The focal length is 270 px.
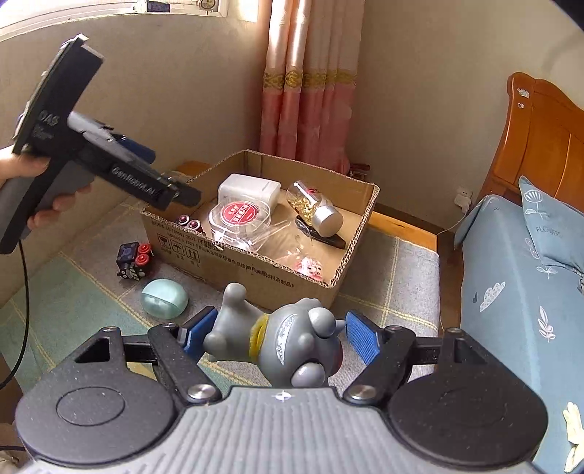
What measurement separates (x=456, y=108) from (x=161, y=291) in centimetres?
134.5

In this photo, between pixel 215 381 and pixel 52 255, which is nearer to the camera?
pixel 215 381

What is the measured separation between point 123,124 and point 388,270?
0.50 m

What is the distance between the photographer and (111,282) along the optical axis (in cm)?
31.2

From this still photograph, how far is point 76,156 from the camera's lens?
132mm

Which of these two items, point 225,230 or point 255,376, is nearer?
point 255,376

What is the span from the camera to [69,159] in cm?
13.2

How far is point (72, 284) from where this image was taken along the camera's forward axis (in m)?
0.30

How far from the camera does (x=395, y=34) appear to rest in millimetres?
856

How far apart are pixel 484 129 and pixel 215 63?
3.881 feet

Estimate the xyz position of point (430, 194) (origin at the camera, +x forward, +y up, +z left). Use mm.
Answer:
(1254, 294, -778)

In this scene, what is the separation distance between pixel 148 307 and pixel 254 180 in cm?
24.3

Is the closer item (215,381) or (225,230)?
(215,381)

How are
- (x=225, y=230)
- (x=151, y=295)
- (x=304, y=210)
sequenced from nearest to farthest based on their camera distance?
1. (x=151, y=295)
2. (x=225, y=230)
3. (x=304, y=210)

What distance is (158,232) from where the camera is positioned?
306mm

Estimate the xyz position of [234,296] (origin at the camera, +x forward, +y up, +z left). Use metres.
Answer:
(0.118, -0.020, 0.021)

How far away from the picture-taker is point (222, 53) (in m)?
0.52

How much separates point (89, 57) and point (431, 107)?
1329mm

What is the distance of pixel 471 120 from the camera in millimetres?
931

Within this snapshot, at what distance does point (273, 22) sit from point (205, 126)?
0.35 meters

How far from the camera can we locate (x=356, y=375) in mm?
253

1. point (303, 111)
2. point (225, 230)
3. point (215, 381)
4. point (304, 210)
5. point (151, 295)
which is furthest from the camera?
point (303, 111)

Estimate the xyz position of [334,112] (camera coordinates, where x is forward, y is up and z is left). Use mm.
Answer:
(916, 518, -194)
